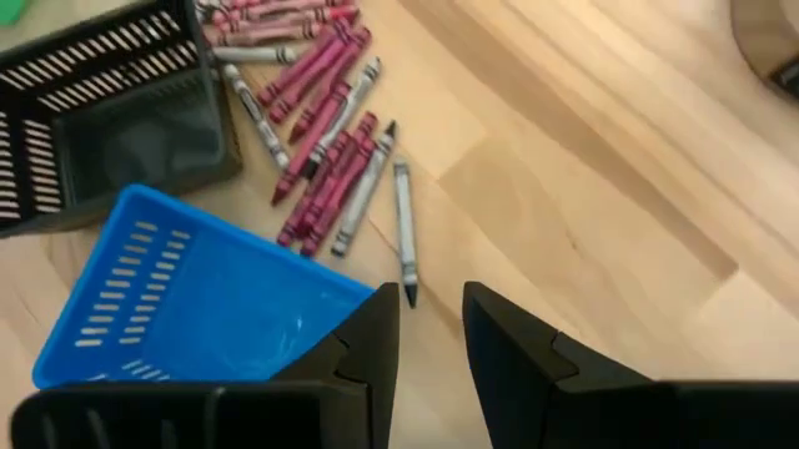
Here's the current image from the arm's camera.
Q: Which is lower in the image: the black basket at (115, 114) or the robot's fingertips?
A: the robot's fingertips
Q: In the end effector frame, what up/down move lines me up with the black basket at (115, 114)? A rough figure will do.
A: up: 0.03 m
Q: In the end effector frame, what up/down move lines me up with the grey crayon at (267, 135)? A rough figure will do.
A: up: 0.02 m
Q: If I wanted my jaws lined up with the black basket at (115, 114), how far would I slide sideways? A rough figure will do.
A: left: 0.21 m
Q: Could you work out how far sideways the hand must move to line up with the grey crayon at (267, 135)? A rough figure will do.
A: left: 0.10 m
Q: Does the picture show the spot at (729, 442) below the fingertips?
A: yes
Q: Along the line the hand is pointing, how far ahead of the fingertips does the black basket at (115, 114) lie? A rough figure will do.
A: 0.20 m
